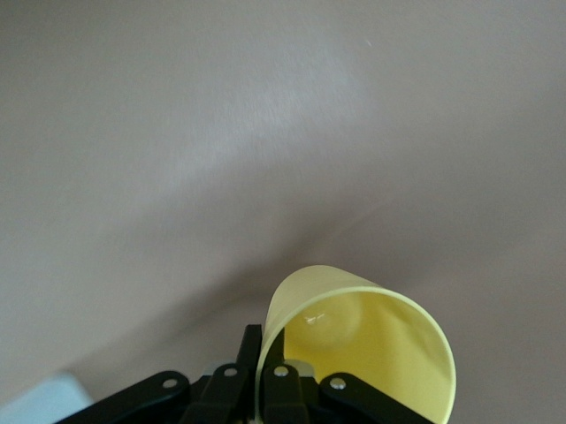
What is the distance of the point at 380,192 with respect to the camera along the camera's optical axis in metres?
0.230

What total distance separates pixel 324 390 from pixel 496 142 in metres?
0.208

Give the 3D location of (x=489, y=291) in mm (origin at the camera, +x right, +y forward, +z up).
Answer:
(147, 246, -54)

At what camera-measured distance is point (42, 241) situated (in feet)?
0.733

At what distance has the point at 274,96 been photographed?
21.8cm

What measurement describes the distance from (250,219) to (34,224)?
141 millimetres

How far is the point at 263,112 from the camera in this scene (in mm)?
219

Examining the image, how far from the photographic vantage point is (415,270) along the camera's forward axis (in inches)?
9.45

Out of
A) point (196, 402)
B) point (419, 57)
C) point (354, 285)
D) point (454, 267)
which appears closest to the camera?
point (196, 402)

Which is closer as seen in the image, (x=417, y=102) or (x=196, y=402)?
(x=196, y=402)

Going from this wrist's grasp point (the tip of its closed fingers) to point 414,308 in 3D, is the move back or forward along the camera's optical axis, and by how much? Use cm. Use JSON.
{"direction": "back", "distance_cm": 2.6}

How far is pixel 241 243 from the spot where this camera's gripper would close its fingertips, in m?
0.082

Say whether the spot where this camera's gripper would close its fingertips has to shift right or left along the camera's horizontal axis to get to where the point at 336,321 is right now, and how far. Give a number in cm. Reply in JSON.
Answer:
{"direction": "right", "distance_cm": 4.3}

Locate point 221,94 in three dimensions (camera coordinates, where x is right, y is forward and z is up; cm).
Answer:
(-4.1, 21.6, 7.7)

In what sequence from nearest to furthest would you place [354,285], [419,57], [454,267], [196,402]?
[196,402], [354,285], [419,57], [454,267]

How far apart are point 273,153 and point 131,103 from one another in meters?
0.094

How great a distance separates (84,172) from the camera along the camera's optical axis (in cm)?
21.9

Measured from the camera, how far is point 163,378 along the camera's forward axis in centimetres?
11.0

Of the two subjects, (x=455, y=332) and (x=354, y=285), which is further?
(x=455, y=332)

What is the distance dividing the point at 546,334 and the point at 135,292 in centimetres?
29.9

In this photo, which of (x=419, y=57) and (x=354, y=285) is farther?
(x=419, y=57)

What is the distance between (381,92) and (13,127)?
233mm

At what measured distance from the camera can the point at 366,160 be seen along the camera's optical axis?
227mm

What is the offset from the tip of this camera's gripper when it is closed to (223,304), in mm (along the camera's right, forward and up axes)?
(-33, 72, 1)

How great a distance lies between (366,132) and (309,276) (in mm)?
104

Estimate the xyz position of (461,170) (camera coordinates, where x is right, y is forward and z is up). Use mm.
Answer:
(119, 231, 31)

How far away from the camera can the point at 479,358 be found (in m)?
0.253
